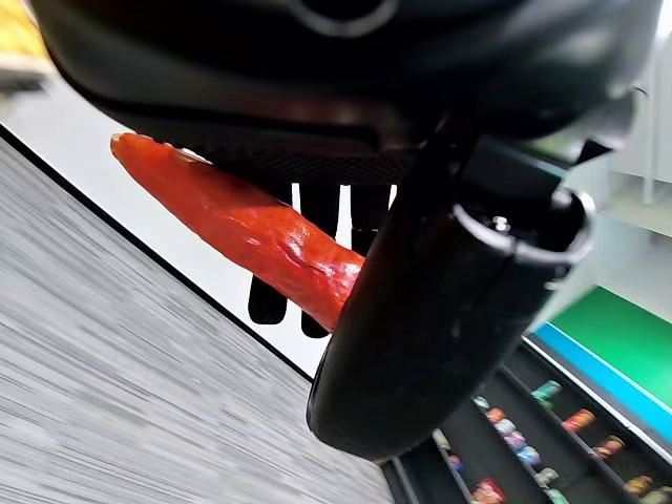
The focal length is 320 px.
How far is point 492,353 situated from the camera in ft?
0.22

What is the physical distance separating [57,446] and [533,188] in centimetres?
111.4

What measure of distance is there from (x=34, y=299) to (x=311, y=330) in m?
1.23

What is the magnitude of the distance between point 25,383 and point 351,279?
1086 millimetres

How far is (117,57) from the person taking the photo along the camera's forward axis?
4.7 cm

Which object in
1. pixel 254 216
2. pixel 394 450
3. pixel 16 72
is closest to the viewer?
pixel 394 450

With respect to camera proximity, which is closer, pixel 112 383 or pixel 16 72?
pixel 16 72

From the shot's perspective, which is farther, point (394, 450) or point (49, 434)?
point (49, 434)

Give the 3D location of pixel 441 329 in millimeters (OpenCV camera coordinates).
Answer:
(18, 13, 65)

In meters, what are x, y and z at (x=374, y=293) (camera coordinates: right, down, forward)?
(0.005, 0.006, 0.069)

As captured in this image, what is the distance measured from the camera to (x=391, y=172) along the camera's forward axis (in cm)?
7.8

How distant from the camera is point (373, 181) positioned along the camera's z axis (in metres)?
0.09

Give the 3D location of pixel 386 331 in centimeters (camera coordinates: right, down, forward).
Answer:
(0.8, 1.4, 7.0)

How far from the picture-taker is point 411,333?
0.07 m

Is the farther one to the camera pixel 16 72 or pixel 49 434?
pixel 49 434

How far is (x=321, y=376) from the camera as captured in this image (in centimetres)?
9.2

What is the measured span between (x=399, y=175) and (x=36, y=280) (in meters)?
1.36

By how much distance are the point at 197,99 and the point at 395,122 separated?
33 mm

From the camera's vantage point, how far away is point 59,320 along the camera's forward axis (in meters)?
0.98

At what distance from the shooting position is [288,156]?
75mm

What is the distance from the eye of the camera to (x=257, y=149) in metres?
0.07

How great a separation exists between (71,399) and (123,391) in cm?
16.4

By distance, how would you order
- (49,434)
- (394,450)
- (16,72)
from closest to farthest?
(394,450) → (16,72) → (49,434)
